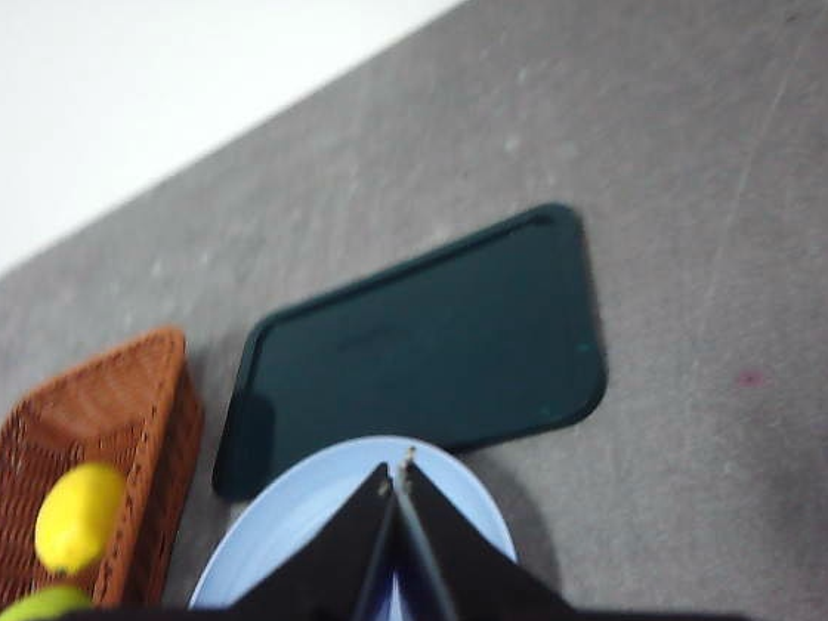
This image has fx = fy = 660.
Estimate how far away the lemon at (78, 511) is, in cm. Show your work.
Physical size ≈ 7.1 cm
Edge pixels: (58, 572), (95, 463)
Size in pixels = √((95 - 58)² + (572 - 463)²) = 115 px
Depth = focal length · physical size / size in pixels = 660 · 7.1 / 115 = 40.7 cm
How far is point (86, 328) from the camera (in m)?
0.712
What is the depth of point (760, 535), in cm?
26.3
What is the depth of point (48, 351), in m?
0.736
